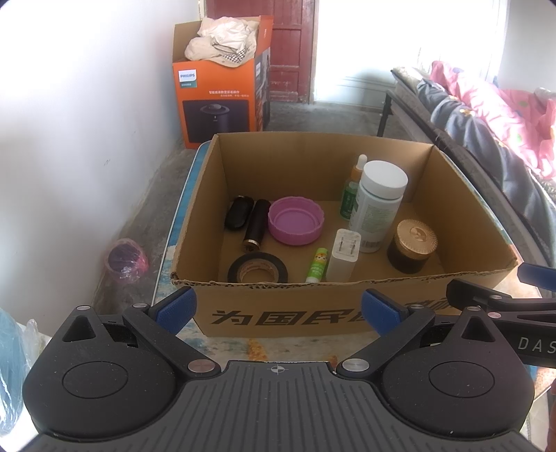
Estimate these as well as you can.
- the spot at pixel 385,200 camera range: 251 millimetres
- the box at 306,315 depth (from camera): 191 millimetres
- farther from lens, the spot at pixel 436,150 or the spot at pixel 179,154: the spot at pixel 179,154
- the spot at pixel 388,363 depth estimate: 60 millimetres
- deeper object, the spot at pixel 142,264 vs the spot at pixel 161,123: the spot at pixel 161,123
